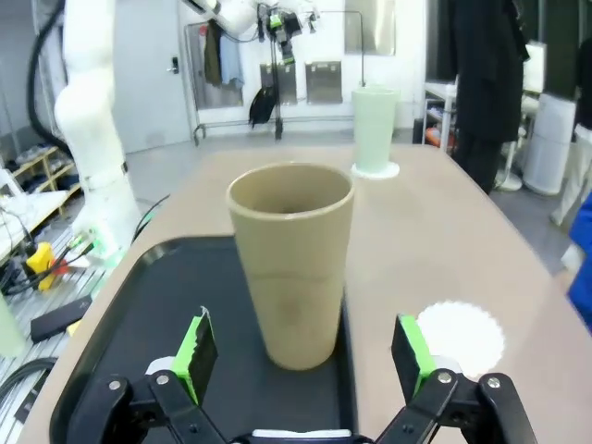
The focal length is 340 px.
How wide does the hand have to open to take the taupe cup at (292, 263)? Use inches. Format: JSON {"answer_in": 2.8}
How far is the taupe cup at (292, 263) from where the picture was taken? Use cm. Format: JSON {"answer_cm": 20.3}
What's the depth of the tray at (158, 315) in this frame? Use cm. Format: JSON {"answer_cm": 33.3}
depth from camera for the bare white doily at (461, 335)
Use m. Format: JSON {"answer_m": 0.296}
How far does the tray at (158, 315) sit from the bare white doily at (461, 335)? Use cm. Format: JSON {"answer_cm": 31.5}
